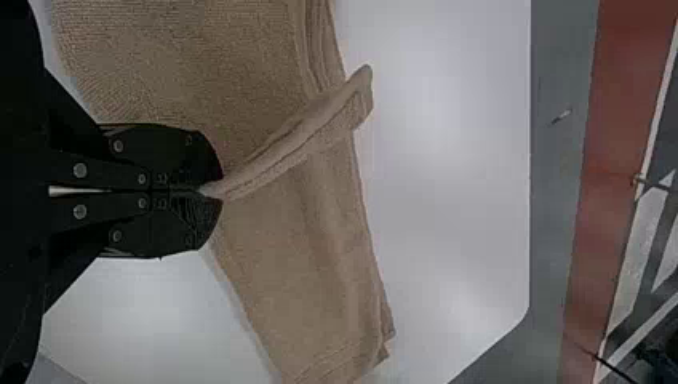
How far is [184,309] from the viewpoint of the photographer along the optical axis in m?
0.350

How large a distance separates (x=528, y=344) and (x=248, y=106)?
3.836 m

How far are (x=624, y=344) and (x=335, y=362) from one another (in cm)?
618.6

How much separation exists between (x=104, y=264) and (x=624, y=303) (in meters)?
5.362

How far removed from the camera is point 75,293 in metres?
0.294

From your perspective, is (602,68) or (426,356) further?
(602,68)

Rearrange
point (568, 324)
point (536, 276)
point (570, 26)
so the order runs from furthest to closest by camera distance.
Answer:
point (568, 324) > point (536, 276) > point (570, 26)

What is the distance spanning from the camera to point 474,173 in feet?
1.563

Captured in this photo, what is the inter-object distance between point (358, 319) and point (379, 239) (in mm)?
110

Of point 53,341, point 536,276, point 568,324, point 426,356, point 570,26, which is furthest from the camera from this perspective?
point 568,324

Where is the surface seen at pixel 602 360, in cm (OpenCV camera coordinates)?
(341.5, 221.3, 445.3)

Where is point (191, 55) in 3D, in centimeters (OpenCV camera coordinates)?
(-11.6, -10.6, 27.0)

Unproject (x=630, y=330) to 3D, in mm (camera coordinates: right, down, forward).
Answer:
(3976, 1907, 4675)

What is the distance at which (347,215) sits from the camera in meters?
0.380

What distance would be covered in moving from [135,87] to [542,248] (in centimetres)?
294.1

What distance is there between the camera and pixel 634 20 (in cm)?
198.6

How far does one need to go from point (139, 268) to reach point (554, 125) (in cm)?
228.9

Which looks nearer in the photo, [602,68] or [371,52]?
[371,52]

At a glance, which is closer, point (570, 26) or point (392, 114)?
point (392, 114)

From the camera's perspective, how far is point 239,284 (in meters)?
0.362

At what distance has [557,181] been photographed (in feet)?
7.561

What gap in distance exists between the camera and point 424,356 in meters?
0.614

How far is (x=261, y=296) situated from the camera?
381 millimetres
